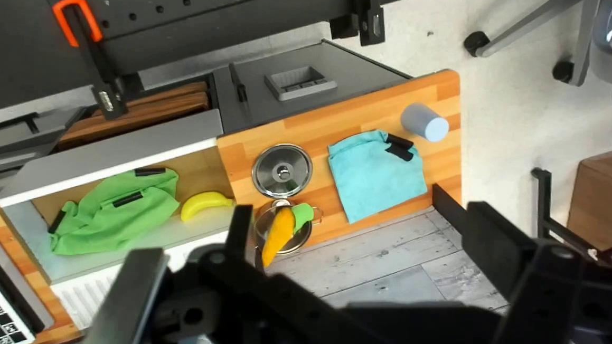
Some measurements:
<question>How far does the metal lid near (283, 171) lie from the point of view of this shot?
Options: 63 cm | 299 cm | 137 cm | 654 cm</question>
<answer>63 cm</answer>
<question>how far between the blue towel near (377, 177) and the wooden counter near (303, 124)
Options: 17 cm | 27 cm</question>
<answer>17 cm</answer>
<question>From where this photo was taken, how far away is the blue towel near (377, 177)?
Options: 105 cm | 67 cm</question>
<answer>67 cm</answer>
<question>The spot at (114, 115) is how far from the camera?
Options: 37 cm | 22 cm | 13 cm</question>
<answer>37 cm</answer>
